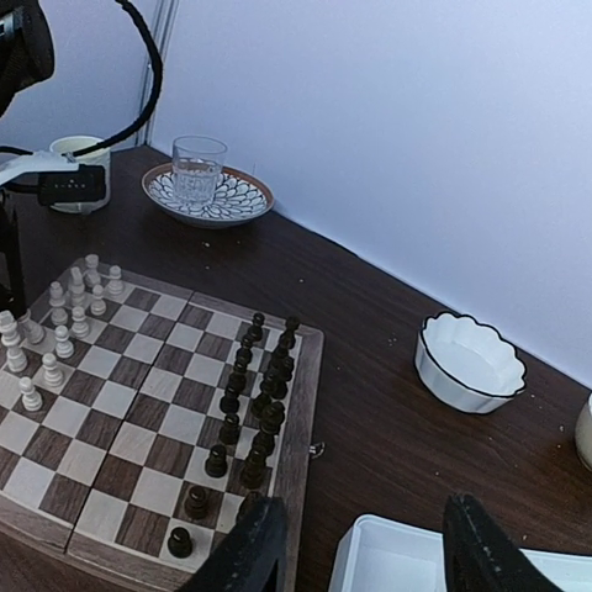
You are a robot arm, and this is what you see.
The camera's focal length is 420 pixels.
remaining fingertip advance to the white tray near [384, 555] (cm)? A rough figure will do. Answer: Along the gripper's pointing direction, the white tray near [384, 555] lies ahead of the fingertips by 11 cm.
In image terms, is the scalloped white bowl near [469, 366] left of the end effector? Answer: No.
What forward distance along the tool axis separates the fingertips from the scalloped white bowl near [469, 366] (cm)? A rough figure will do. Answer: Only counting the approach direction, the scalloped white bowl near [469, 366] is forward of the fingertip plane by 36 cm.
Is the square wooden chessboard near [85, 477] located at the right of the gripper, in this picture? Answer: No.
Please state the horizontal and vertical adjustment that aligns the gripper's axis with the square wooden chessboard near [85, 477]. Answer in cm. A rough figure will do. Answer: The sideways and vertical offset from the gripper's axis to the square wooden chessboard near [85, 477] is 18 cm left and 11 cm down.
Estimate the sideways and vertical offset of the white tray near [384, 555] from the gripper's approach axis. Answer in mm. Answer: To center the white tray near [384, 555] on the tool axis, the gripper moves 17 mm right and 203 mm down.
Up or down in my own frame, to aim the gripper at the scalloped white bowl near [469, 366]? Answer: In the gripper frame, pointing straight at the scalloped white bowl near [469, 366] requires the gripper to move down.
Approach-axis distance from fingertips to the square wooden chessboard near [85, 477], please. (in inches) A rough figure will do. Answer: Depth-wise, along the approach, the square wooden chessboard near [85, 477] lies in front of the fingers by 3 in.
